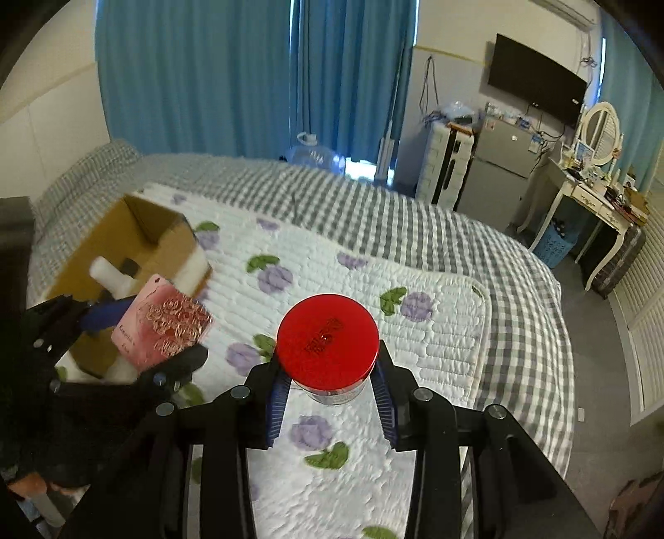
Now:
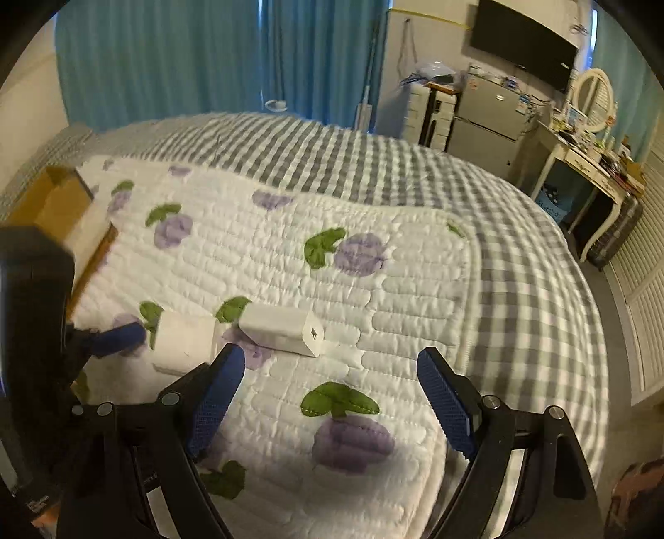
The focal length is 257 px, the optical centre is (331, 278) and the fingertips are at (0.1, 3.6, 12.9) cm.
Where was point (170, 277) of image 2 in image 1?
[277, 316]
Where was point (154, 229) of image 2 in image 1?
[257, 276]
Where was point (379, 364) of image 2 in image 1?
[430, 376]
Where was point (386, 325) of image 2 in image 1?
[435, 352]
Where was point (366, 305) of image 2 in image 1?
[422, 340]
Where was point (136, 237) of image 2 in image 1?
[238, 280]
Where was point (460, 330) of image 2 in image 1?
[478, 355]
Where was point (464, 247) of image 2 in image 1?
[482, 304]
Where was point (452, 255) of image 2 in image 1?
[474, 309]
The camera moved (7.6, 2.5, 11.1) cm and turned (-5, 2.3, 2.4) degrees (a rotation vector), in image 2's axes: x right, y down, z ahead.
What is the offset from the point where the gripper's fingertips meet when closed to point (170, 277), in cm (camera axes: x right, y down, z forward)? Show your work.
Match in image 1: (277, 316)
Lens distortion: too large to triangulate
Estimated depth ≈ 21.3 cm
Right of the camera ≈ -15.6 cm
Down from the camera ≈ -0.2 cm
From the fingertips = (right, down, depth) - fingertips = (-15.6, -0.2, 21.3) - (0.1, 3.6, 12.9) = (-15.7, -3.8, 8.4) cm
Between the fingers? no
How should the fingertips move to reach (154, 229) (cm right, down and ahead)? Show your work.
Match in image 1: (257, 276)
Lens distortion: too large to triangulate
Estimated depth ≈ 22.9 cm
Right of the camera ≈ -19.4 cm
Down from the camera ≈ -5.5 cm
From the fingertips = (right, down, depth) - fingertips = (-19.4, -5.5, 22.9) - (0.1, 3.6, 12.9) = (-19.5, -9.1, 10.0) cm
Between the fingers? no
